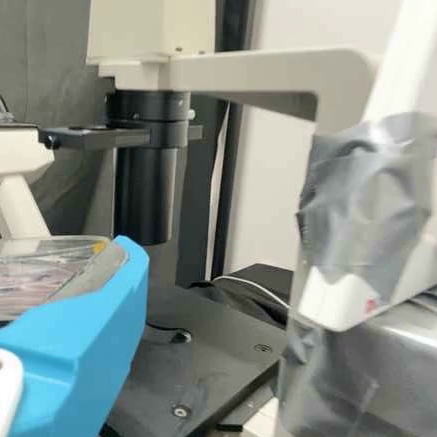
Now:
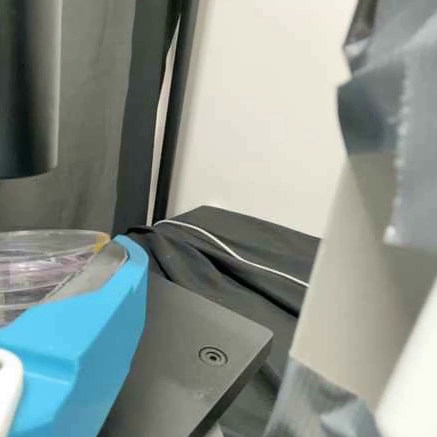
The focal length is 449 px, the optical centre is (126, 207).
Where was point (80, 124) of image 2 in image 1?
hidden
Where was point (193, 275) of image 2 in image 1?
hidden
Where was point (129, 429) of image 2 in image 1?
[216, 378]
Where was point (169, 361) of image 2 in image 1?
[236, 350]
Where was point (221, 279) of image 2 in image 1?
[274, 326]
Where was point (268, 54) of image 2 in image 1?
[306, 134]
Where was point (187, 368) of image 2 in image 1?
[247, 354]
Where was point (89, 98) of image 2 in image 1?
hidden
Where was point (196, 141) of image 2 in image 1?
[247, 207]
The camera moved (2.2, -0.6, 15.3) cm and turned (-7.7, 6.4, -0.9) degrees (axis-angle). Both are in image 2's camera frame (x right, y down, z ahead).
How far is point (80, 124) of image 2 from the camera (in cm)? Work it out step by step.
In image 1: hidden, so can't triangulate
Depth: about 83.6 cm
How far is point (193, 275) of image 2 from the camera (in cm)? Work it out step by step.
In image 1: hidden, so can't triangulate
Depth: about 63.4 cm
